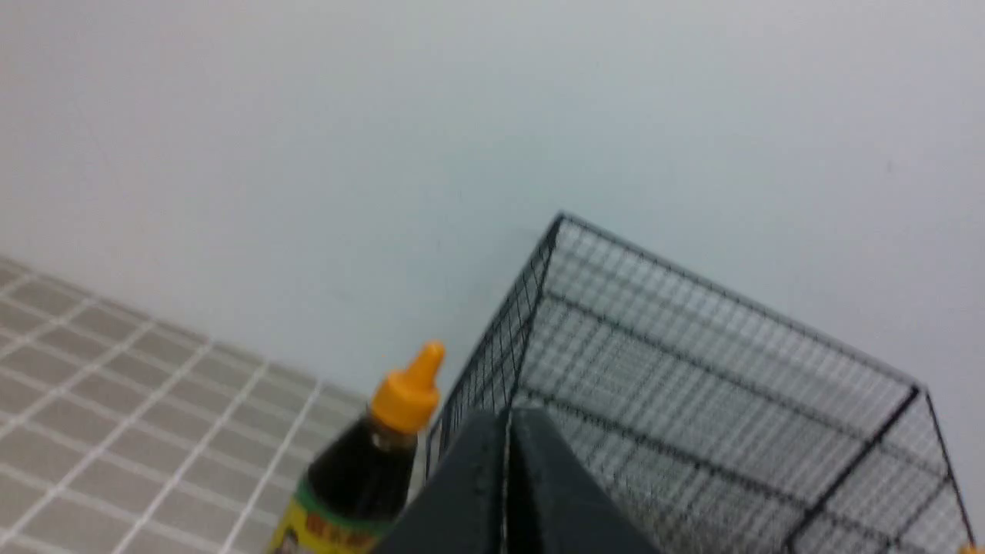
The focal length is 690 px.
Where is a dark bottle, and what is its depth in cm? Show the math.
Pixel: (350, 495)
Edge pixels: (339, 436), (407, 490)
Size in the image = √((407 - 339)² + (490 - 436)²) = 87 px
Physical size ≈ 4.7 cm
Distance from the camera = focal length · physical size / size in the image = 690 · 4.7 / 87 = 37.3 cm
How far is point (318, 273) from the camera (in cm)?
58.9
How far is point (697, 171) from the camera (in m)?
0.544
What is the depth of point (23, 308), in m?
0.529
